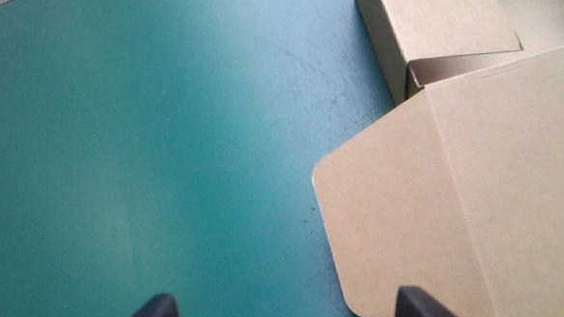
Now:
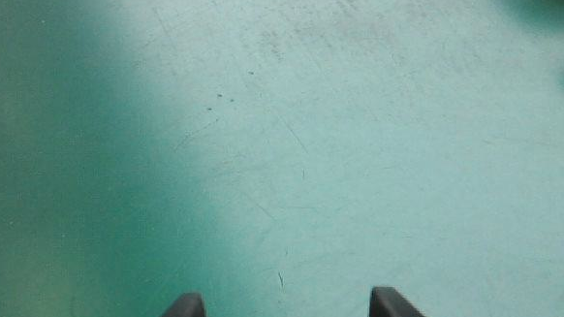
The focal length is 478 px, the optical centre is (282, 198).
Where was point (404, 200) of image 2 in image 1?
out of view
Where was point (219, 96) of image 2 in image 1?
[313, 211]
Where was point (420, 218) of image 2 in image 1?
out of view
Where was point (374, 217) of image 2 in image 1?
out of view
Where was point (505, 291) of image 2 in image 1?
out of view
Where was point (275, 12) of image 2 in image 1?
[359, 125]
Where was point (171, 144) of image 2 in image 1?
[278, 254]
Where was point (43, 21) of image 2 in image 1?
[168, 121]
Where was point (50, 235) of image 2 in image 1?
out of view
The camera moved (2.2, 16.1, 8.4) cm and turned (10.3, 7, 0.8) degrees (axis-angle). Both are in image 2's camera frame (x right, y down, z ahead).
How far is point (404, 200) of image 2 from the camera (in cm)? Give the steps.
Same point in image 1: out of view, so can't triangulate
Depth: about 27.7 cm
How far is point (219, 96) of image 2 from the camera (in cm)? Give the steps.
Same point in image 1: (313, 211)
Lens distortion: small
Without the rotation = (313, 211) rotated by (-10.3, -7, -0.8) degrees = (255, 298)
Parallax in y = 298 - 96 = 202 px
Pixels from centre = 298 - 198 = 100 px
Depth = (focal length * move down - pixels from centre * move ahead) / parallax = (478 * 16.1 - 100 * 8.4) / 202 = (7695.8 - 840) / 202 = 6855.8 / 202 = 33.9 cm
